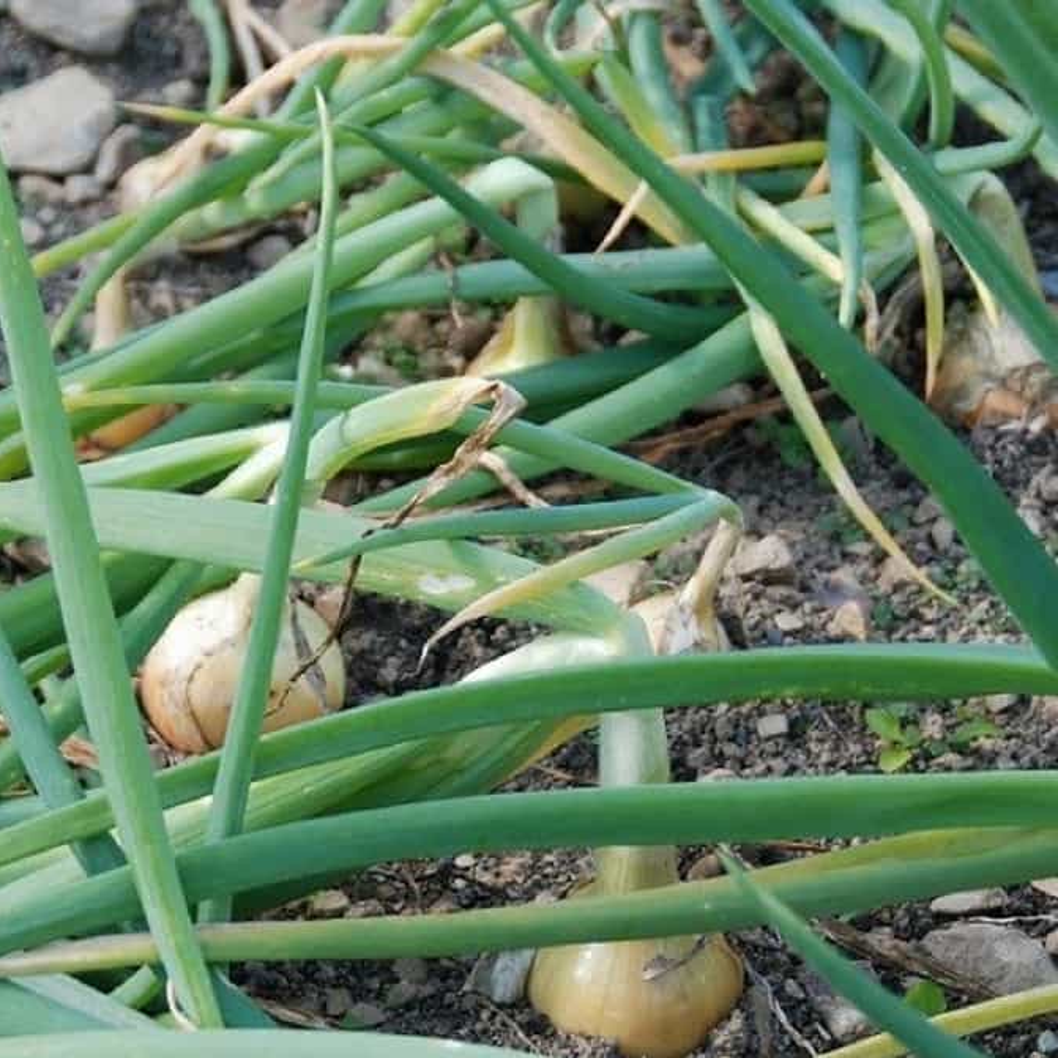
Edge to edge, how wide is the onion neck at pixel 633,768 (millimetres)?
21 millimetres.
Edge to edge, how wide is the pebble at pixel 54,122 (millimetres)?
58 millimetres.
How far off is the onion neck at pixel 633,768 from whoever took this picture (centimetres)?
101.3 centimetres.
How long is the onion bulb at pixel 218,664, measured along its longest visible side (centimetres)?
7.3 centimetres.
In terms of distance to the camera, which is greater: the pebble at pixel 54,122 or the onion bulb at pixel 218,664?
The pebble.
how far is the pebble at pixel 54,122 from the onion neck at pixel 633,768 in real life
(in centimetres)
61.3 centimetres.
